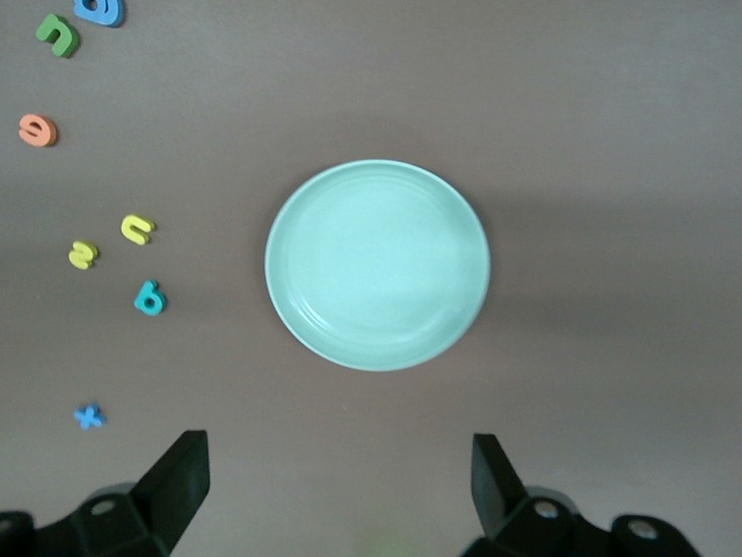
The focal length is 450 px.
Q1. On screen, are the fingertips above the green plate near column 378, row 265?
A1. no

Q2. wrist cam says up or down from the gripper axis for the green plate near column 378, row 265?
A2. up

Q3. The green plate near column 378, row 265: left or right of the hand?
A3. right

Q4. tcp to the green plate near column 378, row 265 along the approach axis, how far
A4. 26.3 cm

